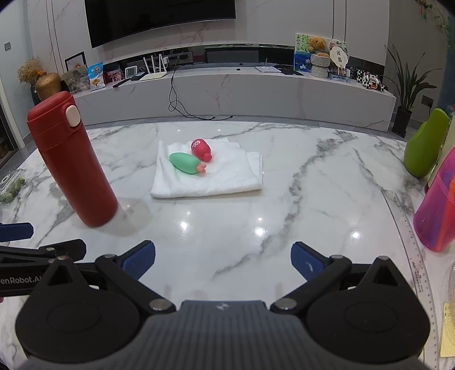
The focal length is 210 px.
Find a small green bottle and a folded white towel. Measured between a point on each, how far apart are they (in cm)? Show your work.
Small green bottle: pixel (185, 163), depth ≈ 30.6 cm
Folded white towel: pixel (210, 174), depth ≈ 30.5 cm
Gap in the image plane ≈ 4.1 cm
Depth gap = 30.6 - 30.5 = 0.1 cm
Total distance = √(gap in the image plane² + depth gap²) = √(4.1² + 0.1²) = 4.1 cm
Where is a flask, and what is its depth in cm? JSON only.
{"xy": [71, 162], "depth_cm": 19.0}
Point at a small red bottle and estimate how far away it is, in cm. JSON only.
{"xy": [201, 149], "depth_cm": 32.6}
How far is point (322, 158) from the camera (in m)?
0.339
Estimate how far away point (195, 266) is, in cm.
21.4
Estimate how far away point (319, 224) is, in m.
0.242
